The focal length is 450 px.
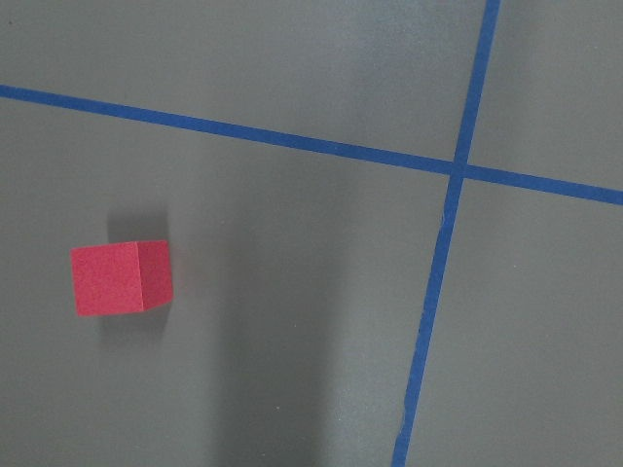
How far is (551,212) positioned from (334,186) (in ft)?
0.53

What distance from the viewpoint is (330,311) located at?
34.9 cm

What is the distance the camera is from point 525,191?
0.33m

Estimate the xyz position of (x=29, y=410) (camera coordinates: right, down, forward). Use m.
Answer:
(-0.238, 0.151, 0.378)

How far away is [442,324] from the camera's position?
34.0 cm

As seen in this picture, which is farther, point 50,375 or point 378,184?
point 50,375

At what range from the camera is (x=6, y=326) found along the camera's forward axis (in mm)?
379

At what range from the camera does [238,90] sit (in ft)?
1.16

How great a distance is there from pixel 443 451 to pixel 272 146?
0.884ft

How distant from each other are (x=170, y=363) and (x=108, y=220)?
127 mm

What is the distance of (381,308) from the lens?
34.5 centimetres

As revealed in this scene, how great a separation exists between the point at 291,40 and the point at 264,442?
1.040 feet

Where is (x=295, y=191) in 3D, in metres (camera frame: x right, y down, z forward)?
(-0.013, -0.032, 0.351)

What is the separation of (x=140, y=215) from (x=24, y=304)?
0.13 meters

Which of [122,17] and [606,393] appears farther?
[122,17]

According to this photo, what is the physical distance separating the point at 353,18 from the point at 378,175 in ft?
0.40

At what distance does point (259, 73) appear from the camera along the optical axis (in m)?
0.35

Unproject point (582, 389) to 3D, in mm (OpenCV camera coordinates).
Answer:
(200, 117, 330)

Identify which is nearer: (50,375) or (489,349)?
(489,349)

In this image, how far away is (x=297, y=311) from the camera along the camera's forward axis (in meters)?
0.35

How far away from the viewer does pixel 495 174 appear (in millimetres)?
334
